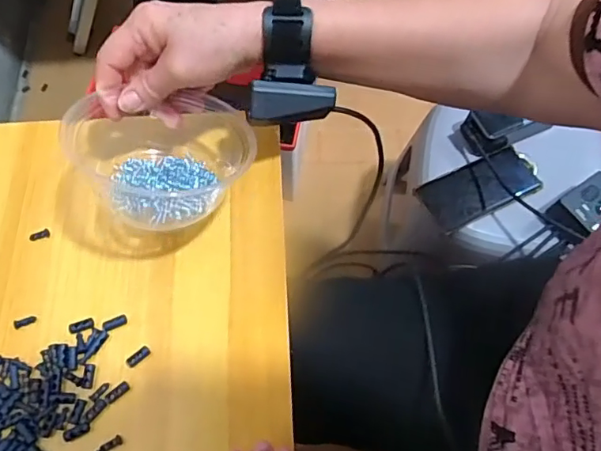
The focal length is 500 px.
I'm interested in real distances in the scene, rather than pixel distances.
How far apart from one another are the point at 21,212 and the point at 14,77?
0.792 metres

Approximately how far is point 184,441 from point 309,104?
273mm

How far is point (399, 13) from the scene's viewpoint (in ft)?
1.209

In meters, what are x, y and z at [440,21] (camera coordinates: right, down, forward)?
(0.101, -0.147, 0.363)

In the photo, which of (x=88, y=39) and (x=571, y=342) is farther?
(x=88, y=39)

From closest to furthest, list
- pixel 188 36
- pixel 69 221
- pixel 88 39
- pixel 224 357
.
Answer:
1. pixel 188 36
2. pixel 224 357
3. pixel 69 221
4. pixel 88 39

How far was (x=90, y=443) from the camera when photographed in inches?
14.21

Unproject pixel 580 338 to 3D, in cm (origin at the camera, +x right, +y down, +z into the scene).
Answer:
(16.6, 6.7, 30.0)

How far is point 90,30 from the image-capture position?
1096mm

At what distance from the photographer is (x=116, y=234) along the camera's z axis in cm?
42.9

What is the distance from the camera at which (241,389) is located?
38.3cm

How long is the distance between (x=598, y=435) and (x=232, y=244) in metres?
0.287

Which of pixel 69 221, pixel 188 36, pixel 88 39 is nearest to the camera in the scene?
pixel 188 36

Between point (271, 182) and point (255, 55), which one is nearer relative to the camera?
point (255, 55)

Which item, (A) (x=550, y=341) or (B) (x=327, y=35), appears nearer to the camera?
(A) (x=550, y=341)

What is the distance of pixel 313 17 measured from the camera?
37.1 cm

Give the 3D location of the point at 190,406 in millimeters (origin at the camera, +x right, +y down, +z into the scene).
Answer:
(-84, 138, 376)

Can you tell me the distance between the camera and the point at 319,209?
984 mm

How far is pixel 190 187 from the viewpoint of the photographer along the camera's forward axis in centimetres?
38.8

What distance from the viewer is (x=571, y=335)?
12.17 inches

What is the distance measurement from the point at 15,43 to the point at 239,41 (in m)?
1.111

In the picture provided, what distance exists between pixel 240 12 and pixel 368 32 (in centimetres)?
9.7

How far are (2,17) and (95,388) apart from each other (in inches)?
45.30
